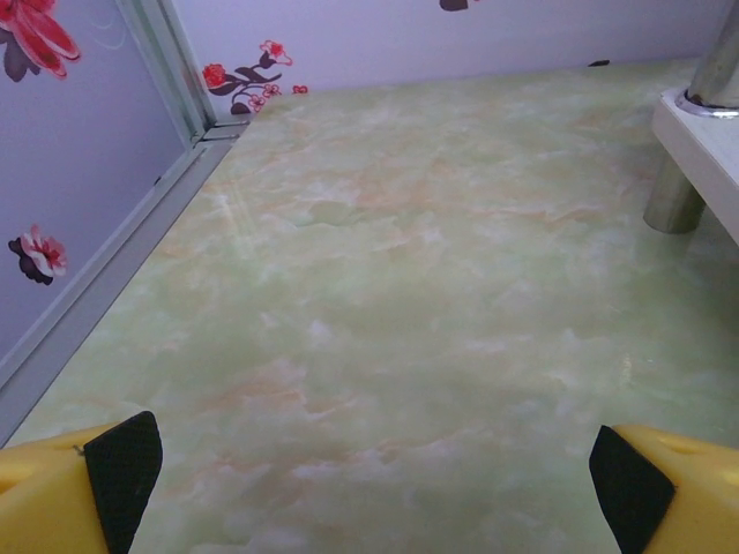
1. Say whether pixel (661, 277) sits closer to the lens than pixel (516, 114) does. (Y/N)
Y.
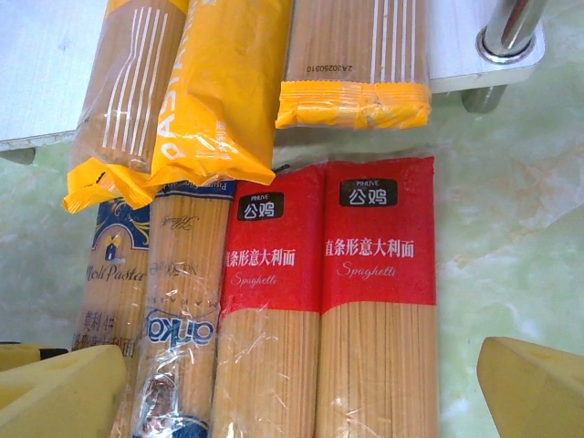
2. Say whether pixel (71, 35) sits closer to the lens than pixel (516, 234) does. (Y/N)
N.
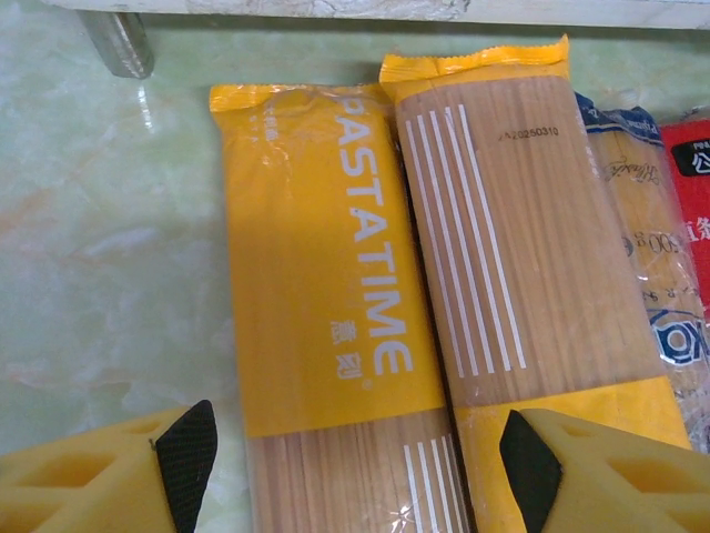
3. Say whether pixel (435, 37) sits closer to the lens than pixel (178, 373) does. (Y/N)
N.
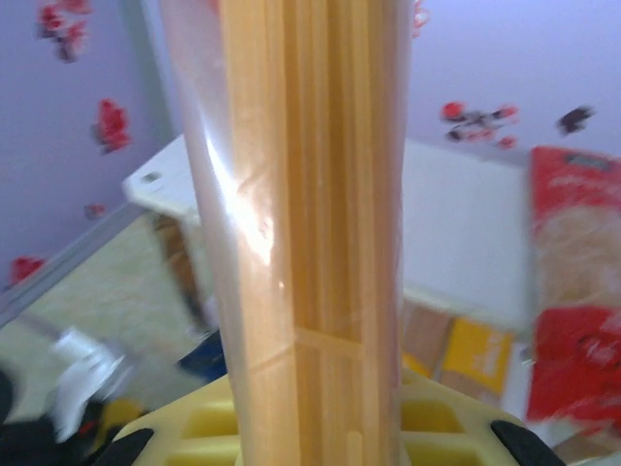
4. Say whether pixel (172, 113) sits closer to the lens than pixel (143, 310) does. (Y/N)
N.
